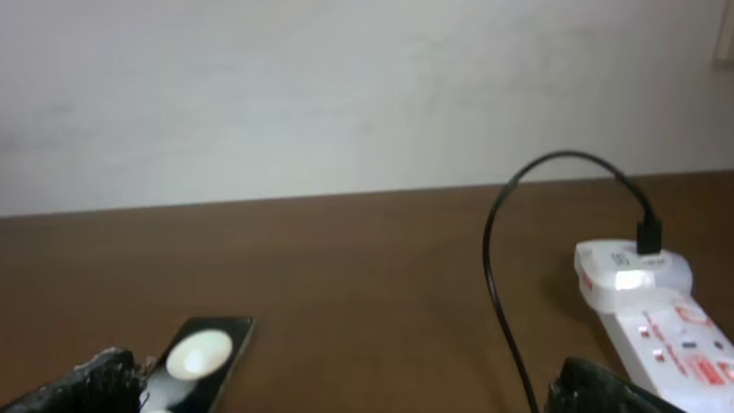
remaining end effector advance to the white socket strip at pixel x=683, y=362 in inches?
approx. 5.7 inches

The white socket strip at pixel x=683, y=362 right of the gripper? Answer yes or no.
yes

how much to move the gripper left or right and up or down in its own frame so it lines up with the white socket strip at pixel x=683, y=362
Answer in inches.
right 8.4 inches, down 5.3 inches

